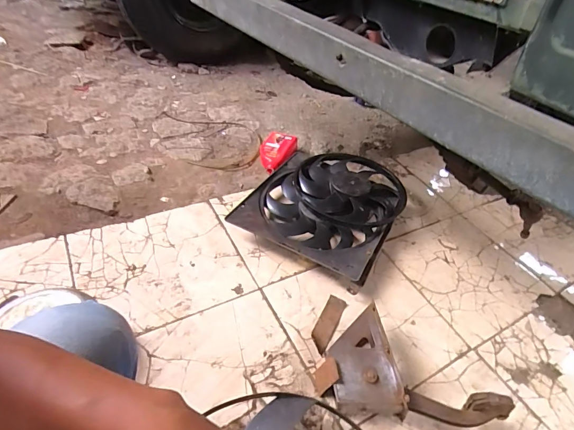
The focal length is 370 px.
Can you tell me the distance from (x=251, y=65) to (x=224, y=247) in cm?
123.2

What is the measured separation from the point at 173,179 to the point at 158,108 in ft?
1.40

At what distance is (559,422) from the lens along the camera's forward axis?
75.6 cm

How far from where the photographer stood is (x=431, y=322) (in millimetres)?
933

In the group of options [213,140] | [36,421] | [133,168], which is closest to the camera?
[36,421]

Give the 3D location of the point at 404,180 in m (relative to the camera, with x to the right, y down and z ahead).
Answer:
(0.462, -0.134, 1.395)

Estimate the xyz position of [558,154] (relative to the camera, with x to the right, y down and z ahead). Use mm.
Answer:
(396, -88, 497)

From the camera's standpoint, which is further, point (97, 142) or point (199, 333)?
point (97, 142)

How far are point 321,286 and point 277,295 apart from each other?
123mm

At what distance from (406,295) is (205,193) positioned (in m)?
0.69

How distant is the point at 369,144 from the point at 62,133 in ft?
3.64

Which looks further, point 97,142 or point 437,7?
point 97,142

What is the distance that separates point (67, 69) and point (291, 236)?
122.1 centimetres

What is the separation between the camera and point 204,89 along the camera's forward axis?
66.37 inches

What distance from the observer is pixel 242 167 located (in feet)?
4.39

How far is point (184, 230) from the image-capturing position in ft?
3.53

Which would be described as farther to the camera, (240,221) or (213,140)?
(213,140)

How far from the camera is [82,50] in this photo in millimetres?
1717

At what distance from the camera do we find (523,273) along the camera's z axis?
1.08m

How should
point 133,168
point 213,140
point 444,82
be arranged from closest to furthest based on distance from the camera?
point 444,82 < point 133,168 < point 213,140

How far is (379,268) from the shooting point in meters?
1.05

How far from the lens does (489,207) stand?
130.1cm

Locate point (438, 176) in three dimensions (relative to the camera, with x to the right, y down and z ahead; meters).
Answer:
(0.623, -0.160, 1.449)
